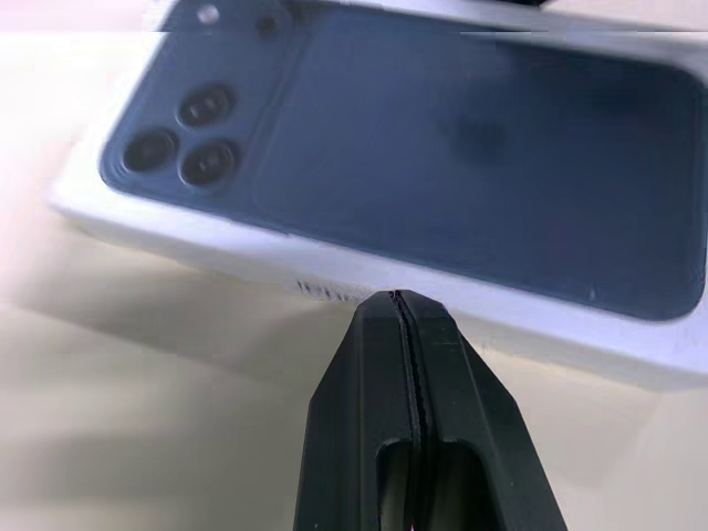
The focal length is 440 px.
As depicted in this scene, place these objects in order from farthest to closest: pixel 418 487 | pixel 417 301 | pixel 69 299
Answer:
pixel 69 299, pixel 417 301, pixel 418 487

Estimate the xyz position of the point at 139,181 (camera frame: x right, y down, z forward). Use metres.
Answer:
(-0.056, -0.022, 0.113)

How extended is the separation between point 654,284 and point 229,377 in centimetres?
10.1

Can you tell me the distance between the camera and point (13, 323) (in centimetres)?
11.4

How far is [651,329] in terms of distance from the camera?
0.309 ft

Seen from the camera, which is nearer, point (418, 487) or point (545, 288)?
point (418, 487)

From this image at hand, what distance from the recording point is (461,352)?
7.0 centimetres

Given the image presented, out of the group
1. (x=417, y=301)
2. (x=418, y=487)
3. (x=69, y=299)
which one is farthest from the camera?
(x=69, y=299)

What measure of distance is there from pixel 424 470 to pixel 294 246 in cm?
6.1

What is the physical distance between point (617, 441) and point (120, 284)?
13.2 centimetres

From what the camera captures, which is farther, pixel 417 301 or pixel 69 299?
pixel 69 299

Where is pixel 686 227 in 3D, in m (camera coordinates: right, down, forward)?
(0.077, -0.009, 0.100)

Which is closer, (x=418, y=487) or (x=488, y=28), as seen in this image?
(x=418, y=487)

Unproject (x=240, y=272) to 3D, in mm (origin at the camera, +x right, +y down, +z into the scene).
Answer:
(-30, 1, 116)

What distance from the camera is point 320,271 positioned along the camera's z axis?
0.10m

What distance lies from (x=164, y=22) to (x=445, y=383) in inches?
5.27

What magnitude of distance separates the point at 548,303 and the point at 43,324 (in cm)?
12.7

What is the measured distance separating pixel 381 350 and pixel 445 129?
0.215ft

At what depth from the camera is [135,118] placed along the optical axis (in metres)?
0.12

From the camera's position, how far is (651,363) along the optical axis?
94mm

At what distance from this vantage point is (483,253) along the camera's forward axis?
0.330ft

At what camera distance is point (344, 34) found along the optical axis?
0.407 feet

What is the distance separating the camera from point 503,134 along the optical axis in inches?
4.29
